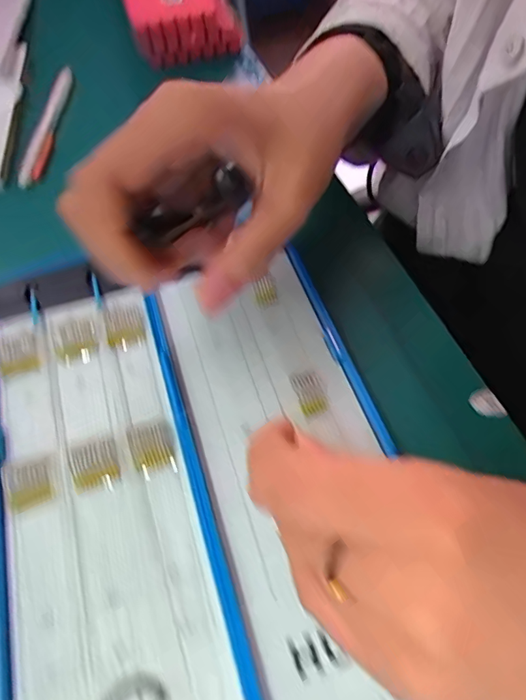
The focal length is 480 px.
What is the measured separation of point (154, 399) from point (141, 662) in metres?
0.110

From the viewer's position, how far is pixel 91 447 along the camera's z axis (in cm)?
22.4

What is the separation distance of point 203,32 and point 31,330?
302mm

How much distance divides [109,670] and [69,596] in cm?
3.2

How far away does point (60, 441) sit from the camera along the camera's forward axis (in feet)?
0.745

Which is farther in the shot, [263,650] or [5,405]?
[5,405]

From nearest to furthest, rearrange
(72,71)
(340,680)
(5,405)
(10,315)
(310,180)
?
(340,680) < (310,180) < (5,405) < (10,315) < (72,71)

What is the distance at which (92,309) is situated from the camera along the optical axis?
0.268m

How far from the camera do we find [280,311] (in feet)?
0.860

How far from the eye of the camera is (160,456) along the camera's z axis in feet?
0.723

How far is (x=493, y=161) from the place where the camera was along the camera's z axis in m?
0.283

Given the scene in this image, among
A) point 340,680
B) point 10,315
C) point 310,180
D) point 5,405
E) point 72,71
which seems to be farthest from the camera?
point 72,71

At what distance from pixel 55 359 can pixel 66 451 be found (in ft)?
0.179

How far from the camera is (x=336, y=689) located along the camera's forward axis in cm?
17.4

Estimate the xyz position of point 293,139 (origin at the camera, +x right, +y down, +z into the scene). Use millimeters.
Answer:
(13, -89, 203)

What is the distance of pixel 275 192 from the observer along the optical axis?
0.640ft

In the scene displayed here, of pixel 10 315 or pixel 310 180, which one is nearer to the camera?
pixel 310 180

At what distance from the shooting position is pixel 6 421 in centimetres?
23.1

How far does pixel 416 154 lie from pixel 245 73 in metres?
0.217

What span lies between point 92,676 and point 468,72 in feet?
1.112

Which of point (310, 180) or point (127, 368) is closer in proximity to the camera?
point (310, 180)

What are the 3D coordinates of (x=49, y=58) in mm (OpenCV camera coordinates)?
(-194, -267, 440)

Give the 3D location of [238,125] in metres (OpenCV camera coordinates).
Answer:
(-0.009, -0.085, 0.181)
